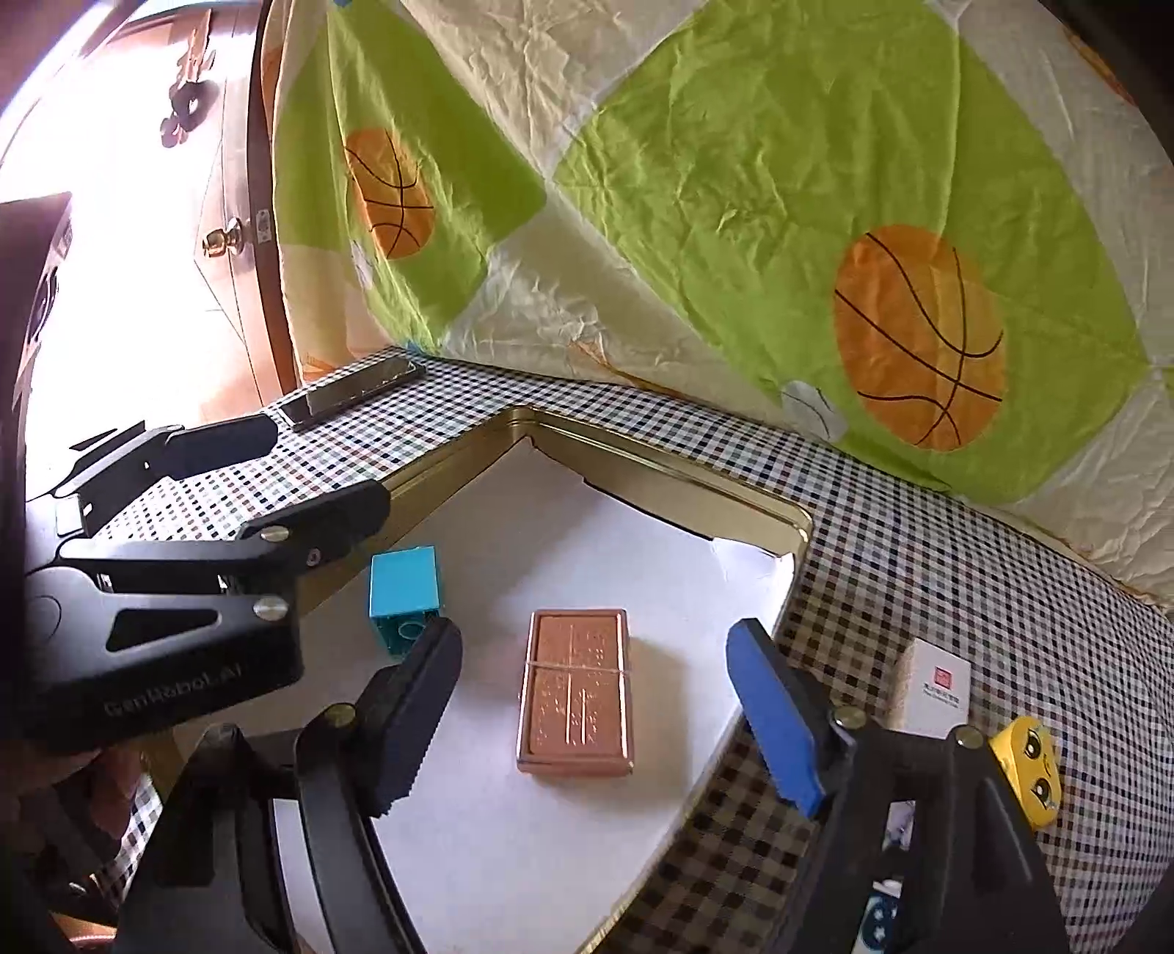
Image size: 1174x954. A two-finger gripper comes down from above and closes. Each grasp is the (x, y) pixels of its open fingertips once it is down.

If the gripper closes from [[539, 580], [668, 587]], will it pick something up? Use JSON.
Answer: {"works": false, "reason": "misses"}

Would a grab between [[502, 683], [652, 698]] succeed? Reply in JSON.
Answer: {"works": true}

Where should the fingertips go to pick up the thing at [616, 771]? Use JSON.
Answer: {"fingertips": [[500, 690], [652, 695]]}

